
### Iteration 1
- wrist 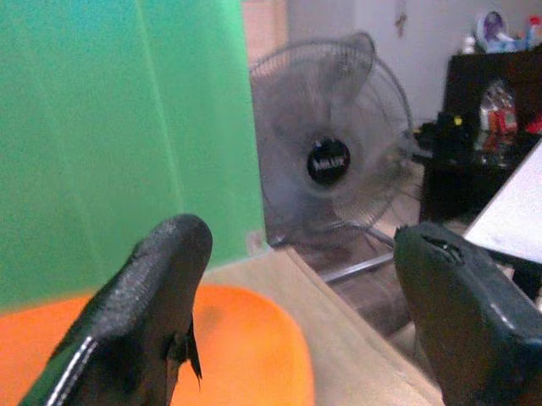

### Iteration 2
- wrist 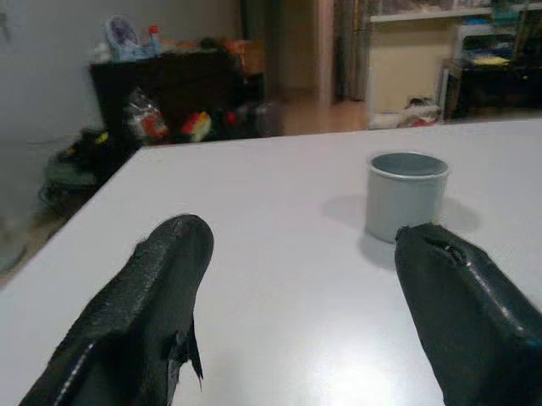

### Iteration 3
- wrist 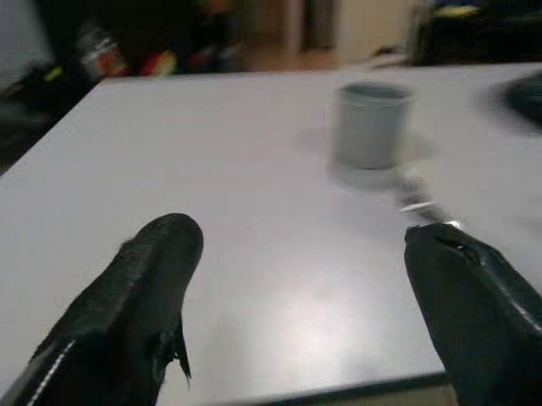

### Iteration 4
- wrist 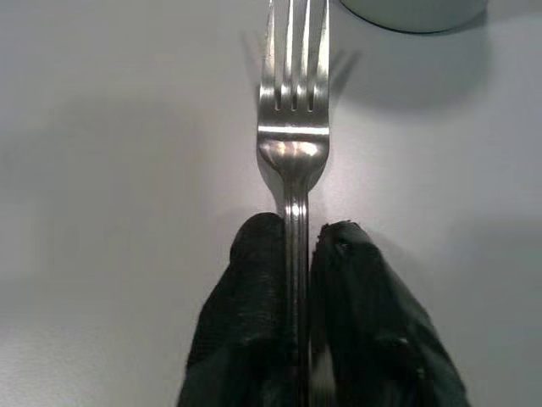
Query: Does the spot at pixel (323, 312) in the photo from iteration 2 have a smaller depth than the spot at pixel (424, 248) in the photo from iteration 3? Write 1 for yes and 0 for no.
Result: 0
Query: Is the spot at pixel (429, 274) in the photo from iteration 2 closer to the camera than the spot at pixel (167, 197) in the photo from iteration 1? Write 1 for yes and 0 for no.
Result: 1
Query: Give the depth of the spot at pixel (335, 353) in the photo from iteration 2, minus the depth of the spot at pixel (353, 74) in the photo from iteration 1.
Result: -18.3 inches
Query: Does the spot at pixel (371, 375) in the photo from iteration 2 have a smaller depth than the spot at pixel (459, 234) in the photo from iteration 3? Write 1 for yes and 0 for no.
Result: 0
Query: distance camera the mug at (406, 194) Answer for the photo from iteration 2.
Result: 13.6 inches
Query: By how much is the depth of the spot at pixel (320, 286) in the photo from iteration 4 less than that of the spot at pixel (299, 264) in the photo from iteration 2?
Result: 10.4 inches
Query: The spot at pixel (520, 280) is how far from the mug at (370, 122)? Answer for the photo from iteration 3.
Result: 12.4 inches
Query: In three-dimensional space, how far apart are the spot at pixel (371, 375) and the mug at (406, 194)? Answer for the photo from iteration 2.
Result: 7.0 inches
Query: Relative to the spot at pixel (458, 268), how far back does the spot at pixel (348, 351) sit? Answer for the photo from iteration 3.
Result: 5.5 inches
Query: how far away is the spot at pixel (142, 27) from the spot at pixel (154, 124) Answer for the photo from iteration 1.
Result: 3.4 inches
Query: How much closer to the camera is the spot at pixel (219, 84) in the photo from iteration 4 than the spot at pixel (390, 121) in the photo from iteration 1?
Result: 25.5 inches
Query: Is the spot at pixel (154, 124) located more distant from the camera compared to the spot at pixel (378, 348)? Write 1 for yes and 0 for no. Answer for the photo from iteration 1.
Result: 1
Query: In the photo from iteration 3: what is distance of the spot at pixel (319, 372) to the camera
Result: 8.1 inches
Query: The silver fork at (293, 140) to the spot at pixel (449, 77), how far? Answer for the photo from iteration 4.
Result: 2.7 inches
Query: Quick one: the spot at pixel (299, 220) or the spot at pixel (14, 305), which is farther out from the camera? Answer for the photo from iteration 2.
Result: the spot at pixel (299, 220)
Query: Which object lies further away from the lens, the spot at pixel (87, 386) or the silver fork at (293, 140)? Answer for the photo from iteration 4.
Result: the silver fork at (293, 140)
